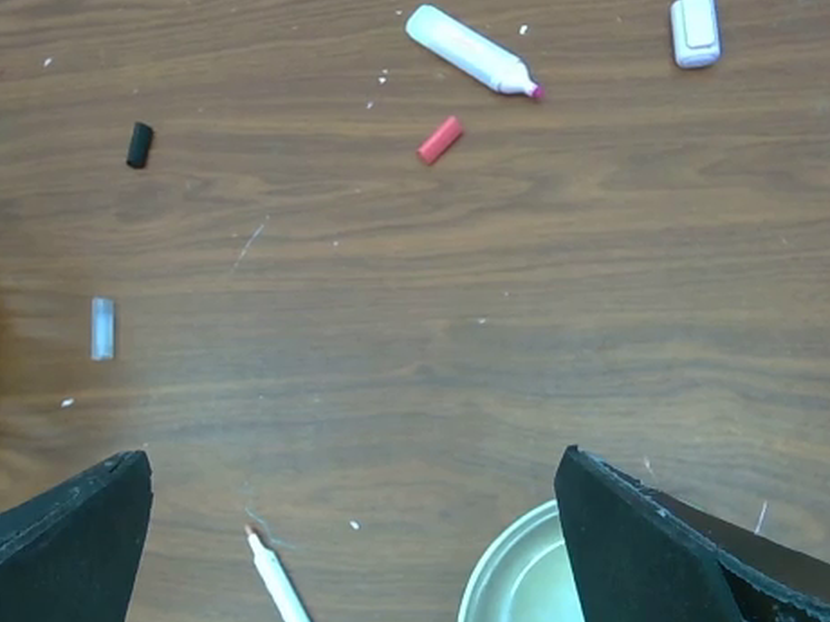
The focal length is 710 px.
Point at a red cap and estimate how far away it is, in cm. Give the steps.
Pixel: (448, 132)
Opposite edges: (422, 158), (459, 121)
Size in the image = sqrt((459 - 422)^2 + (158 - 121)^2) = 52 px
Physical size ≈ 3.2 cm
Distance from the camera = focal length * physical size / size in the image = 710 * 3.2 / 52 = 43.7 cm
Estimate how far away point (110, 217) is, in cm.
49.7
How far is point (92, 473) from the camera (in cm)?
12.6
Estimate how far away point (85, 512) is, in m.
0.115
